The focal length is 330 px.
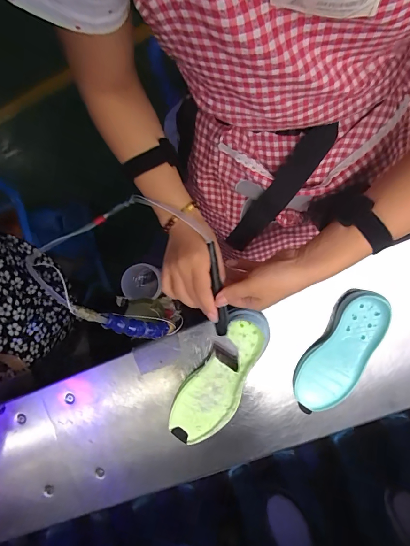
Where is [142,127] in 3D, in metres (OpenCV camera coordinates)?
(-0.075, -0.172, 0.391)

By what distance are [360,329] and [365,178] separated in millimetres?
221

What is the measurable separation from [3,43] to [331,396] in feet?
4.269

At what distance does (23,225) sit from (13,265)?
15.2cm

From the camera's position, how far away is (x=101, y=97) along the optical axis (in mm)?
362

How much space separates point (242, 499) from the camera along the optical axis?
1.944ft

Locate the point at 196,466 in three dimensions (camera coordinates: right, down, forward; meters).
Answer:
(-0.015, 0.331, 0.556)

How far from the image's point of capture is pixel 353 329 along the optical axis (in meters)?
0.498

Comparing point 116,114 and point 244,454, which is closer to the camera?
point 116,114

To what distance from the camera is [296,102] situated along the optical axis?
0.996 ft

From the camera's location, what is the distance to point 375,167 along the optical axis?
42.1 cm

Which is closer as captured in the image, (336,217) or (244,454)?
(336,217)

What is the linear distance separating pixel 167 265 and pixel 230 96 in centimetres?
19.9

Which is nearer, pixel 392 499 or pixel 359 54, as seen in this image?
pixel 359 54

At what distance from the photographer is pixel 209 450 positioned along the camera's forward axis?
55.1cm

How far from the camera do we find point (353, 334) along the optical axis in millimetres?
498

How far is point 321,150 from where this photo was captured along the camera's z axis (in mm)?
379

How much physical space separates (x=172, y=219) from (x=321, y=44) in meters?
0.230

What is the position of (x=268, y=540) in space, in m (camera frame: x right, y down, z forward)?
(0.108, 0.459, 0.559)

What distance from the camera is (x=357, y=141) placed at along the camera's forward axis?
1.260ft

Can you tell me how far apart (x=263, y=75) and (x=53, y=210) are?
0.994 m

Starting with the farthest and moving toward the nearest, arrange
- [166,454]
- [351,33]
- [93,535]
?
1. [93,535]
2. [166,454]
3. [351,33]

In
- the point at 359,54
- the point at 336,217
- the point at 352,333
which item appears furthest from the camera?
the point at 352,333
